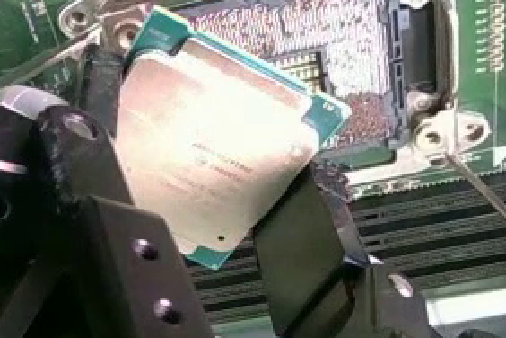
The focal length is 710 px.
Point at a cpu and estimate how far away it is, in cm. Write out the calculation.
Location: (221, 135)
Endpoints: (126, 57), (282, 195)
Size in pixels = √((282 - 126)² + (195 - 57)²) = 208 px
Actual size ≈ 4.4 cm
Depth = focal length × actual size / size in pixels = 710 × 4.4 / 208 = 15.0 cm
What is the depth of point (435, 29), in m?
0.174
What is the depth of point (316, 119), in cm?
14.4
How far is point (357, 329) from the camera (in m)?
0.111
